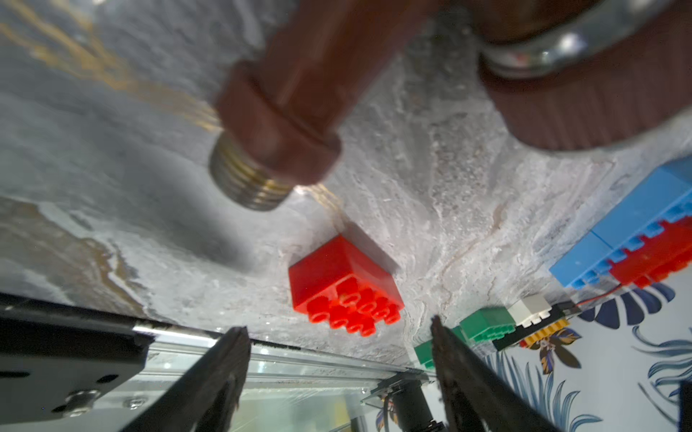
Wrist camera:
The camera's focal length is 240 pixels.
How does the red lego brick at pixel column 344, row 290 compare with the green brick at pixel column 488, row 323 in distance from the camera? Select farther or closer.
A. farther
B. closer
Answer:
B.
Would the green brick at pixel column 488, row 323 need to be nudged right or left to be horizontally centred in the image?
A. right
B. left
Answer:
B.
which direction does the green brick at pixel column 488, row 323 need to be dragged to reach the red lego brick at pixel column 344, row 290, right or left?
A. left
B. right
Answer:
A.
